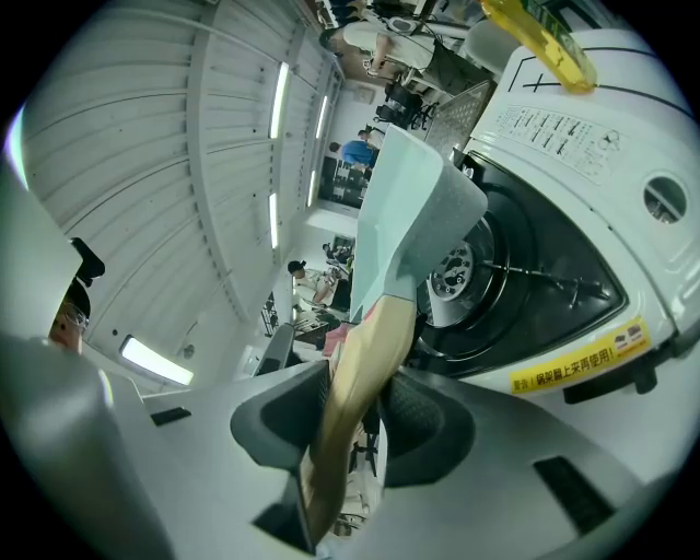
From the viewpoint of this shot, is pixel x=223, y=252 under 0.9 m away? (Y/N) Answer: N
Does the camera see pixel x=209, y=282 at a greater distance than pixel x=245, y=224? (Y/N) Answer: N
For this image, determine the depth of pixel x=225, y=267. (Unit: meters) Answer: 2.37 m
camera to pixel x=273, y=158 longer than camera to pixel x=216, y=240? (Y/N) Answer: Y
